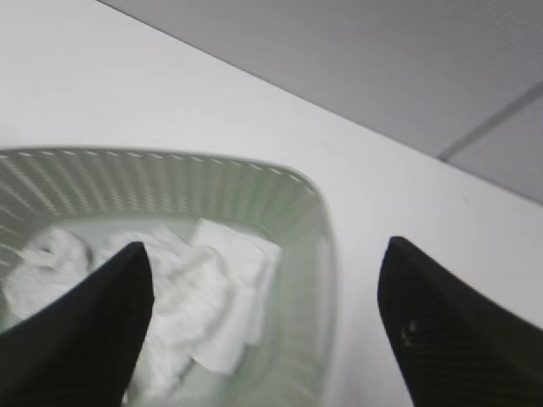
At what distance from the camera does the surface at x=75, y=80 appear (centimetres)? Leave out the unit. 32.6
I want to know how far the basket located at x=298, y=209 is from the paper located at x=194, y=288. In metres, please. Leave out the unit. 0.090
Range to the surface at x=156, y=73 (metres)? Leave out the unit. 0.337
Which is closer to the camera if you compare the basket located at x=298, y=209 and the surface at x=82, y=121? basket located at x=298, y=209
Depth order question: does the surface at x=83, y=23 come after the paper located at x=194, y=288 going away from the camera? yes
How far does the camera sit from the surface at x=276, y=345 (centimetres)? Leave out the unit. 27.6
